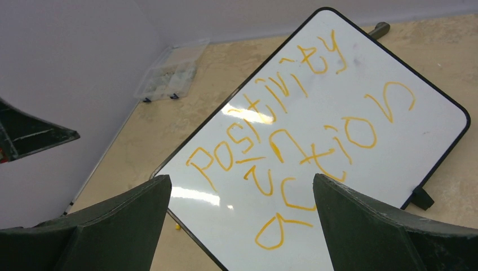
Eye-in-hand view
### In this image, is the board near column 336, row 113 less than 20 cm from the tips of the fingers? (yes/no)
No.

